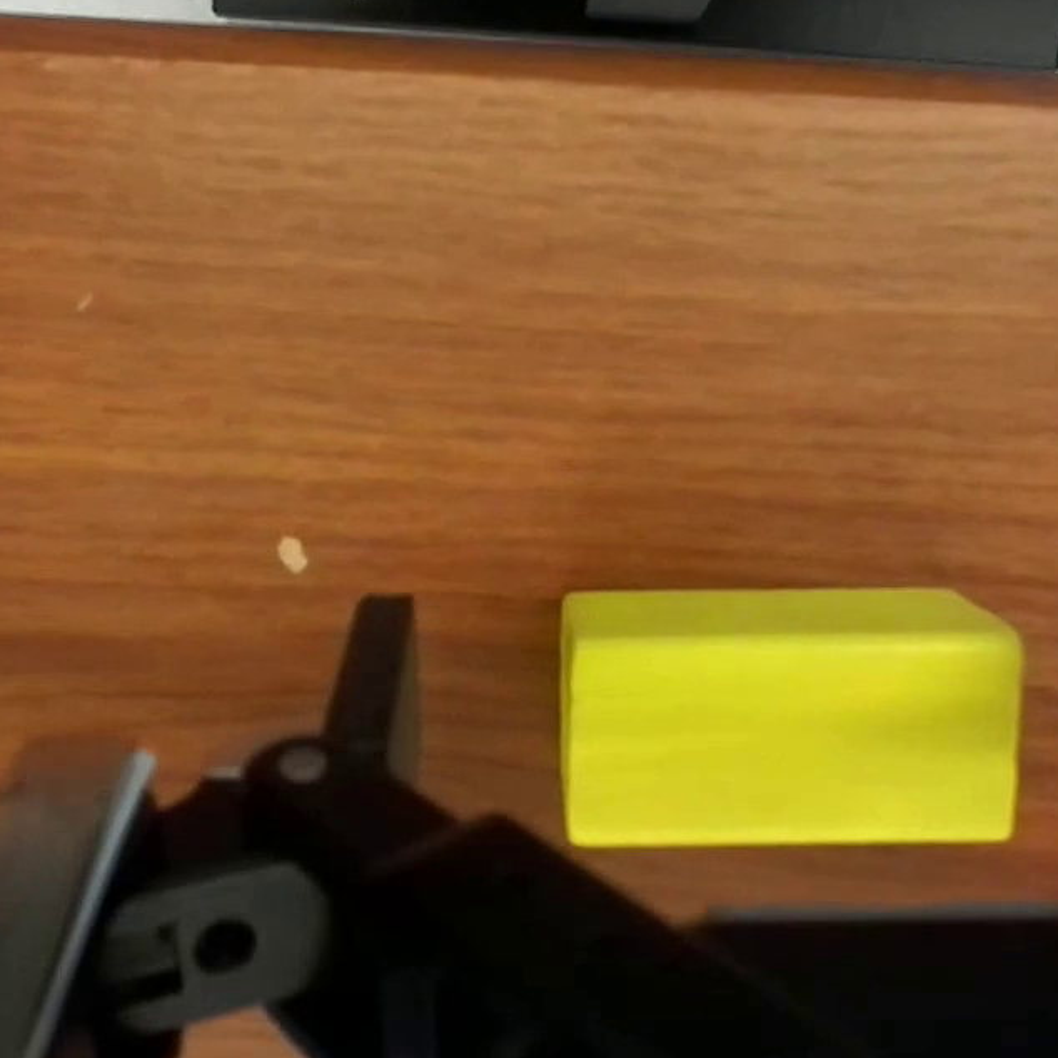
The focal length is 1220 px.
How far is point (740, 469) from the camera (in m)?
0.190
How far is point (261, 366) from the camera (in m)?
0.185
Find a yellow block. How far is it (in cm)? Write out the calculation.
Position in the image: (788, 718)
Edges: (562, 719), (1018, 714)
Apparent span = √((1018 − 562)² + (719 − 714)²) = 456 px
Actual span ≈ 6.0 cm
Distance from the camera = focal length × actual span / apparent span = 1220 × 6.0 / 456 = 16.1 cm
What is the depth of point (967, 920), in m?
0.095
